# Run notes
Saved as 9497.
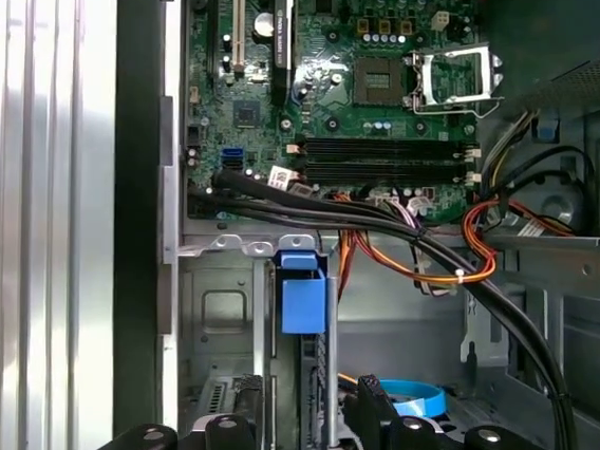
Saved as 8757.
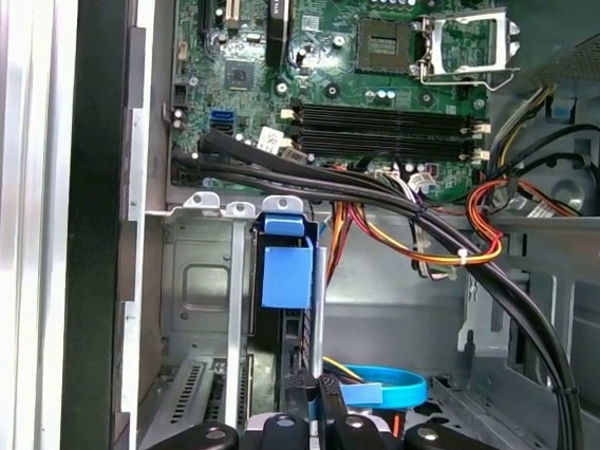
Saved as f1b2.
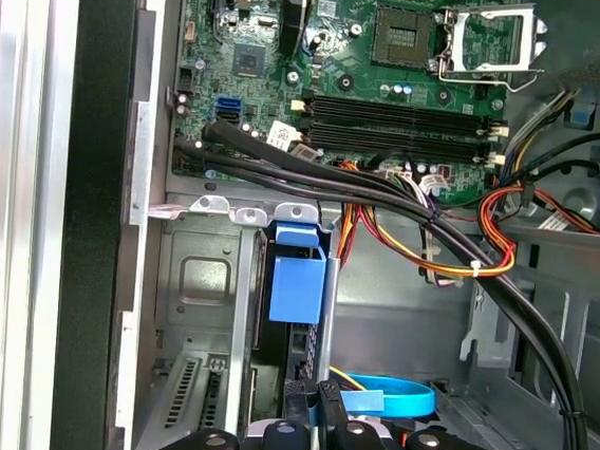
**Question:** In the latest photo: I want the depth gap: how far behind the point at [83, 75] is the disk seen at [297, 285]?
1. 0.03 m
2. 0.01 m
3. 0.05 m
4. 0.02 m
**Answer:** 1. 0.03 m

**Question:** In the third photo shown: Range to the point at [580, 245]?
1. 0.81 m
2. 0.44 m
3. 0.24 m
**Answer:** 3. 0.24 m

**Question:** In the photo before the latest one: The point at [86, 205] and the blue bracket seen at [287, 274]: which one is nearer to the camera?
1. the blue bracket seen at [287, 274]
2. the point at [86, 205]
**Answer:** 2. the point at [86, 205]

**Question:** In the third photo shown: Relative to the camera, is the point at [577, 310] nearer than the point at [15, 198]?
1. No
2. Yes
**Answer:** 2. Yes

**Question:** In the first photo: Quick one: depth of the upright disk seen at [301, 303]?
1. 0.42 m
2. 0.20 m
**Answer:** 2. 0.20 m

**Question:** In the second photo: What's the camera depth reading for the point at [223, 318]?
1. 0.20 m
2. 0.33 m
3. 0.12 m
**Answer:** 2. 0.33 m

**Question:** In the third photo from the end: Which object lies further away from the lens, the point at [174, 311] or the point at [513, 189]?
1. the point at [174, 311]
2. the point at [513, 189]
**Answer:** 2. the point at [513, 189]

